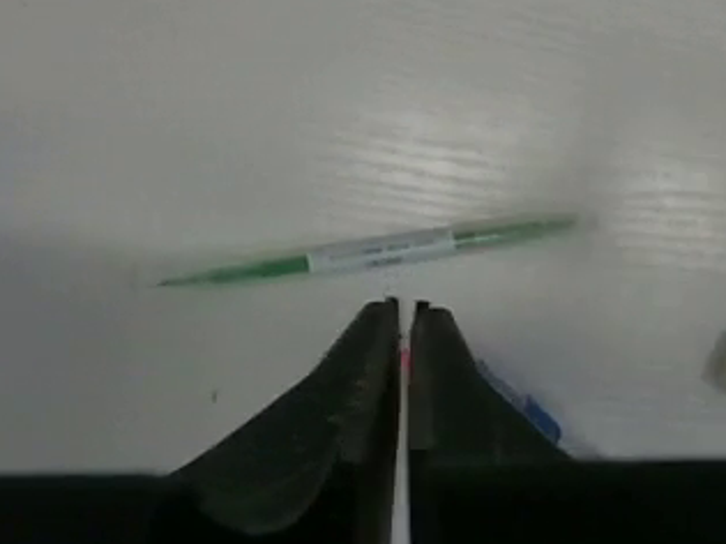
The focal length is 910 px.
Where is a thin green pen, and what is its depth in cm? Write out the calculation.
Position in the image: (416, 245)
Endpoints: (162, 287), (583, 219)
Apparent span = sqrt((583 - 162)^2 + (287 - 219)^2) = 426 px
Actual span ≈ 14.1 cm
Depth = focal length * actual span / apparent span = 910 * 14.1 / 426 = 30.1 cm
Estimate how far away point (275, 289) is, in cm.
29.0
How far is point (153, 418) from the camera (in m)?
0.282
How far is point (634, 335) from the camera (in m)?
0.321
